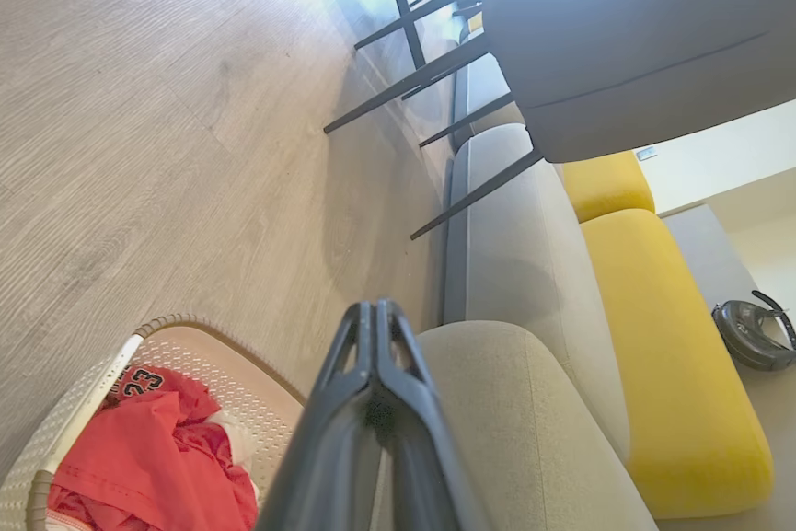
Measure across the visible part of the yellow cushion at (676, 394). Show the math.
True span ~ 119.2 cm
Opposite edges: (616, 212), (717, 515)
Span in the image = sqrt((717 - 616)**2 + (515 - 212)**2) = 319 px
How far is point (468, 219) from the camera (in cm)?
140.4
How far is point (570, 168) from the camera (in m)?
2.313
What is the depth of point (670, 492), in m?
1.352
